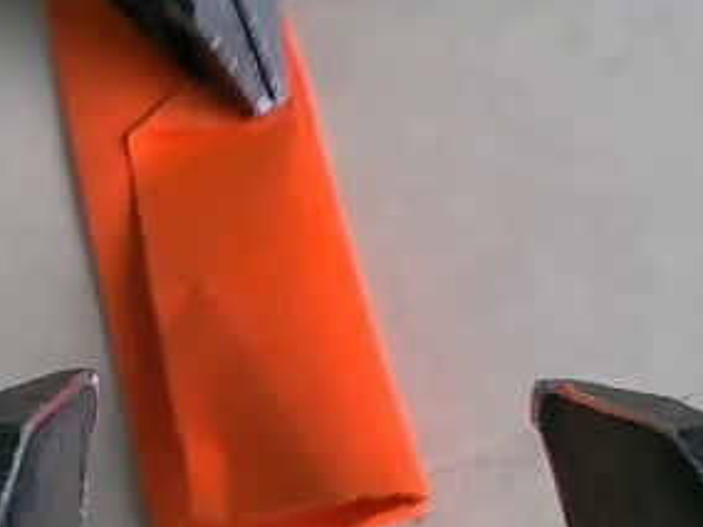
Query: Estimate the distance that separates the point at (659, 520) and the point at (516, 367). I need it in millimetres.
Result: Around 82 millimeters.
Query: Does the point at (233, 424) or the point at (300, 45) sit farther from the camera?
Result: The point at (300, 45).
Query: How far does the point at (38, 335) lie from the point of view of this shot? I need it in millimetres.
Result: Around 160 millimeters.
